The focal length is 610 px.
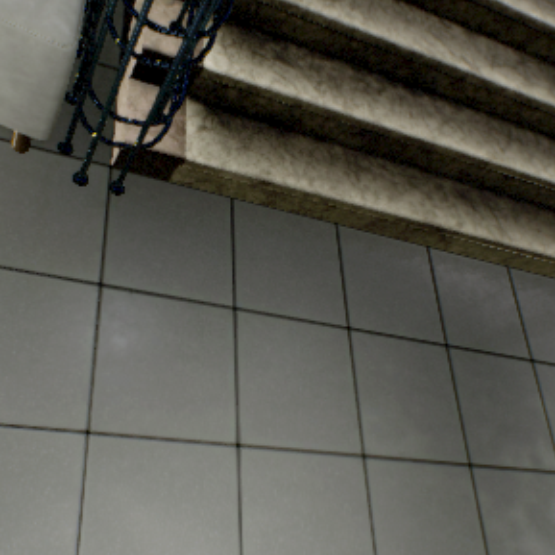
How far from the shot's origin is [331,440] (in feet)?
7.26

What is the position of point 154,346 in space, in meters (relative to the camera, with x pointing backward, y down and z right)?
(-2.04, 0.23, -0.42)

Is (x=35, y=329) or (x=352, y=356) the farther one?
(x=352, y=356)

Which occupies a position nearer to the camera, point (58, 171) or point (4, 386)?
point (4, 386)

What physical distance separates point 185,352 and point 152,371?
0.46ft

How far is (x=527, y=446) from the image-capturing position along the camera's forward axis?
8.75 feet

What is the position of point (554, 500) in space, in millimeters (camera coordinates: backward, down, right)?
(-2605, 911, 1115)

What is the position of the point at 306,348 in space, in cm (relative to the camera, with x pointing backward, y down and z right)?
(-234, 27, 10)

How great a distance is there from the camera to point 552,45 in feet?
10.0

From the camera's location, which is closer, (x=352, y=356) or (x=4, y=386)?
(x=4, y=386)

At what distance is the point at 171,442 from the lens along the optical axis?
6.30ft

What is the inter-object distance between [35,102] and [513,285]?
2.35 m

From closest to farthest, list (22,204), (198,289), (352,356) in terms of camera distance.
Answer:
(22,204) < (198,289) < (352,356)

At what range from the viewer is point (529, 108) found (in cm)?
302

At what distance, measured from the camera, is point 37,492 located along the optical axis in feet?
5.47

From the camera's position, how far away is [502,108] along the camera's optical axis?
3.00m

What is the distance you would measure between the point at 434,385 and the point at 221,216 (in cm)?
111

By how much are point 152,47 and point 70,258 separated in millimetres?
805

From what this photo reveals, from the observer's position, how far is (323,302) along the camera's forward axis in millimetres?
2481

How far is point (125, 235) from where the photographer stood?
2174 millimetres

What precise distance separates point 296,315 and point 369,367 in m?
0.36

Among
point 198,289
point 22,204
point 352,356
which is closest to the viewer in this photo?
point 22,204

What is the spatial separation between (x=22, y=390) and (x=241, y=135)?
1.27m
